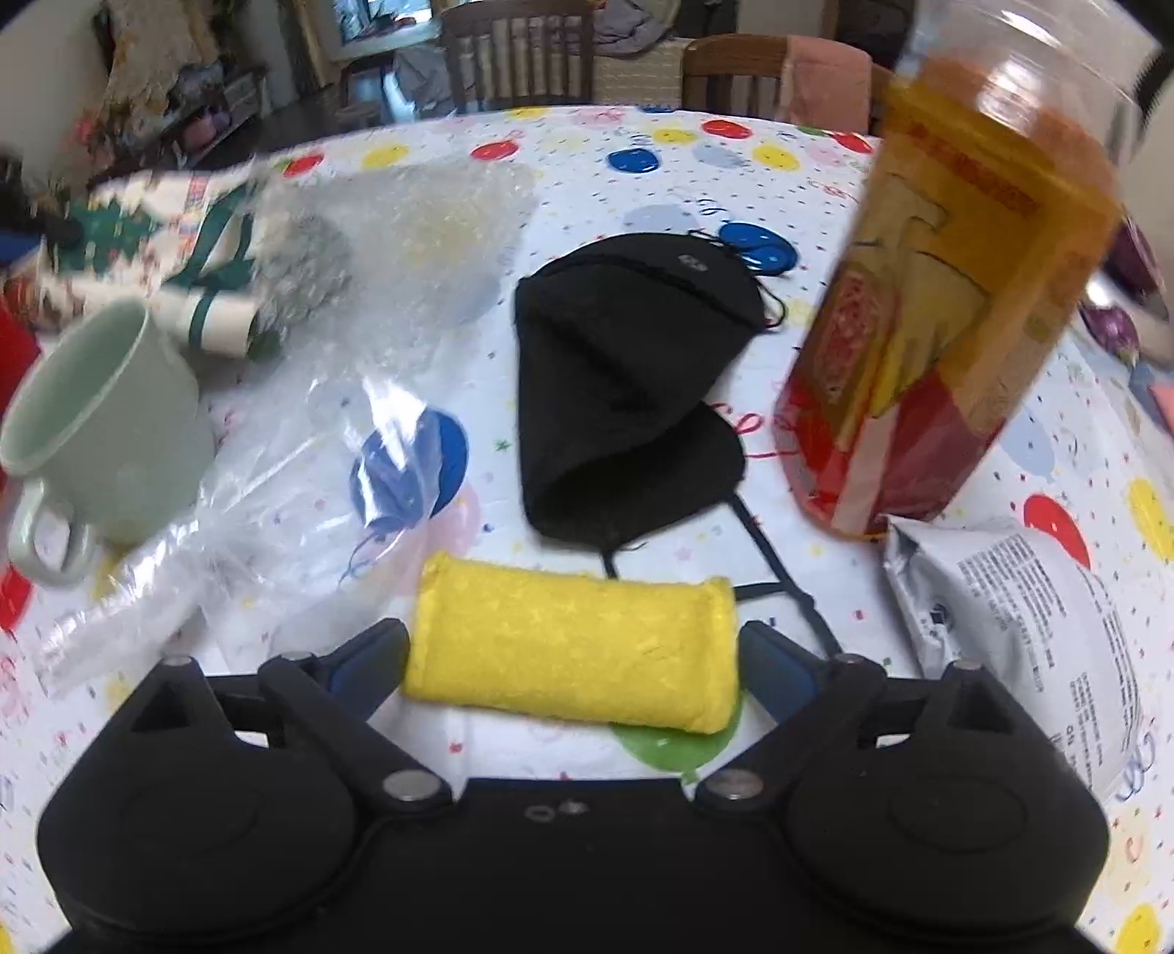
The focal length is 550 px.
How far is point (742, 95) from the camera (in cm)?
67.4
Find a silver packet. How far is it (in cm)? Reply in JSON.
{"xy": [1026, 624], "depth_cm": 10.8}
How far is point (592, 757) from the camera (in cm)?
13.7
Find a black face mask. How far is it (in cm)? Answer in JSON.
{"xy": [631, 381], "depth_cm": 16.5}
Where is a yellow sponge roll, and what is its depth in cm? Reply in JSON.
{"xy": [573, 632], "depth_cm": 13.6}
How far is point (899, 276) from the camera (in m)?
0.101
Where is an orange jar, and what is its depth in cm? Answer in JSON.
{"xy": [946, 293], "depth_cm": 9.3}
